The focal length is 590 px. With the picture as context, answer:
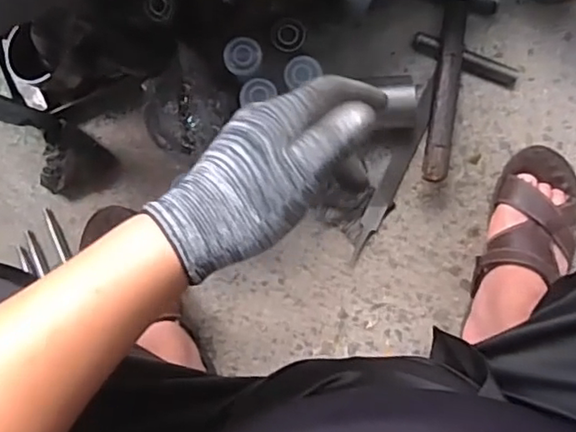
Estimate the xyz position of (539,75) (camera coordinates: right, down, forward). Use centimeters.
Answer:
(33.0, -19.1, 79.4)

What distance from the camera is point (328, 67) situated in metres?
0.782

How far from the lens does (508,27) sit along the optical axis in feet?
2.587

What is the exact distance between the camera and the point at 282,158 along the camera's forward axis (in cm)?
32.1

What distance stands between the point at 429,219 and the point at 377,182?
85 mm

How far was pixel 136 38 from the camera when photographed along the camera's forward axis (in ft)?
2.285

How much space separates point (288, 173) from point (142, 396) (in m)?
0.231

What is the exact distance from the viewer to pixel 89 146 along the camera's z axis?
76.2 centimetres

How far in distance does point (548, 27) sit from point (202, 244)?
66.7cm

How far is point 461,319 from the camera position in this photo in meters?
0.809

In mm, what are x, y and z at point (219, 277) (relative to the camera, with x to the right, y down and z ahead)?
(-95, 77, 799)

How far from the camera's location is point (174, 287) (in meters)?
0.326

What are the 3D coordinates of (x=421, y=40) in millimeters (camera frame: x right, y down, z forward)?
(172, -235, 769)

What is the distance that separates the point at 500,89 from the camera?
2.590 feet

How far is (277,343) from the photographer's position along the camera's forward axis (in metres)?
0.806

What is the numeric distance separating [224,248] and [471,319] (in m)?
0.511
